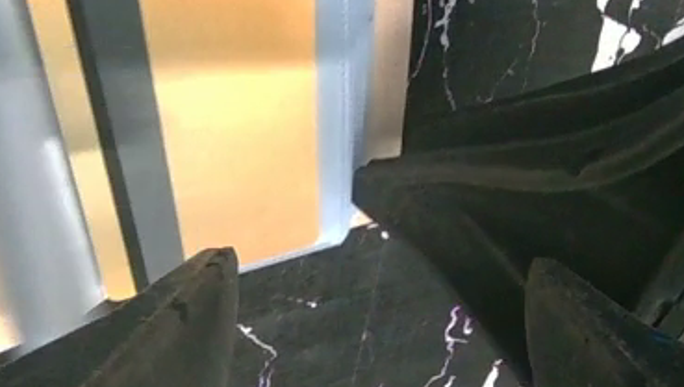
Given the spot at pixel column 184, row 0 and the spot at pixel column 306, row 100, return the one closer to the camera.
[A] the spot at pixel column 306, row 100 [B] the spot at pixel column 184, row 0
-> [B]
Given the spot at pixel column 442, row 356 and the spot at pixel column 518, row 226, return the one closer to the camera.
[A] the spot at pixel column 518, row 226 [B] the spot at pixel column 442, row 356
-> [A]
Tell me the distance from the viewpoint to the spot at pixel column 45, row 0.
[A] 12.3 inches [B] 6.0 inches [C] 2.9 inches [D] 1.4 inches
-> [B]
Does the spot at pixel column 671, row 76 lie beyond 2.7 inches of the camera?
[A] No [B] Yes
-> [B]
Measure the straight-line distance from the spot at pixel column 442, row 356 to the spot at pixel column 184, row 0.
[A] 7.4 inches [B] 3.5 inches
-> [A]
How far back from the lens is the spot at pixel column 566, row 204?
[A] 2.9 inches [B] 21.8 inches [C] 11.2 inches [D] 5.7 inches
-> [D]
